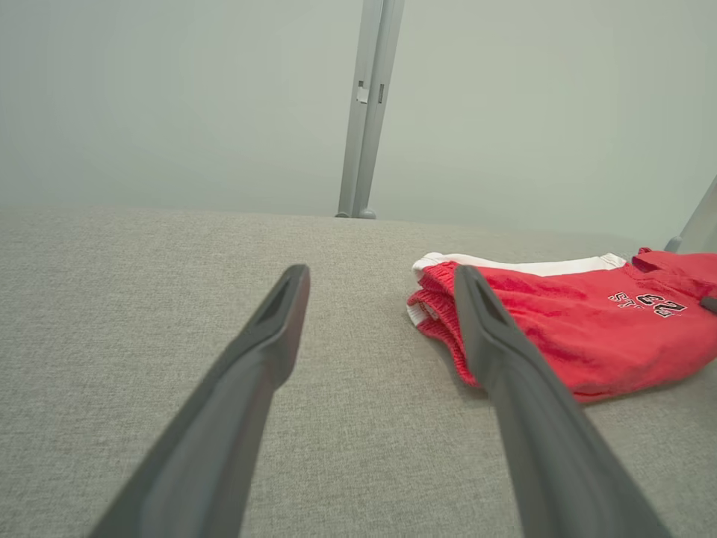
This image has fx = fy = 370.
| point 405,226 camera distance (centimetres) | 47.6 |
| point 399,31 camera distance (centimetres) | 63.6 |
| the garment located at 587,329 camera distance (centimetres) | 27.8 |
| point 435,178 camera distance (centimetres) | 80.7 |
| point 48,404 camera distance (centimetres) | 20.5 |
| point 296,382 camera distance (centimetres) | 23.8 |
